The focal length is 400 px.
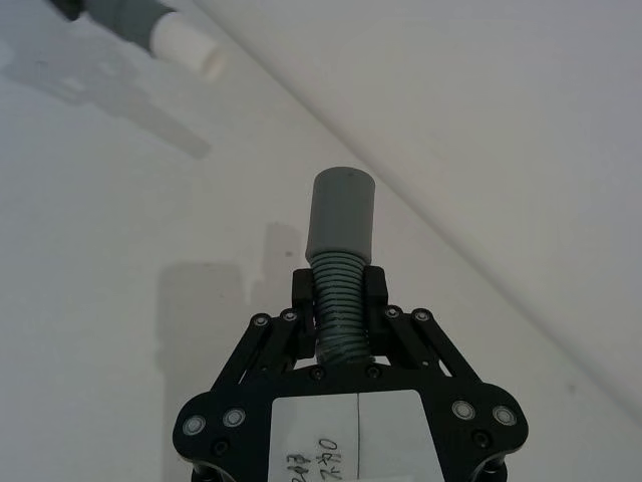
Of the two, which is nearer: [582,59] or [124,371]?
[124,371]

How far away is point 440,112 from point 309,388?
29.8 cm

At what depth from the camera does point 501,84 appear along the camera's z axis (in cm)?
30.3

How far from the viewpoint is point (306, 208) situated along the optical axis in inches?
11.63

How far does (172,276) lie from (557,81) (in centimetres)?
29.4

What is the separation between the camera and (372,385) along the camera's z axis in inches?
4.42

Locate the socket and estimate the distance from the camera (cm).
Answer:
[343, 213], 17.5 cm

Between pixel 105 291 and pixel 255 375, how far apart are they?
0.436 ft

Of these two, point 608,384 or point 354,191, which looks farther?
point 608,384

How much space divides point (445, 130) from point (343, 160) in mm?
96

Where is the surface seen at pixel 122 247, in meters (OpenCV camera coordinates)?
(-0.119, 0.004, 0.233)

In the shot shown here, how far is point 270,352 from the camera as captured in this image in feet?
0.45

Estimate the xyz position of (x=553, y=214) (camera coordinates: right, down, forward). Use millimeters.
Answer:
(192, -22, 327)

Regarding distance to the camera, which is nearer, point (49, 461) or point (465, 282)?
point (49, 461)

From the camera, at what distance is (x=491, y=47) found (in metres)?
0.29

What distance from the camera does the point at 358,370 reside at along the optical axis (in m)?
0.12

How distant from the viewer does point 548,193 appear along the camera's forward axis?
1.058 ft

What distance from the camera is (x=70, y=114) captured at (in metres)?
0.28
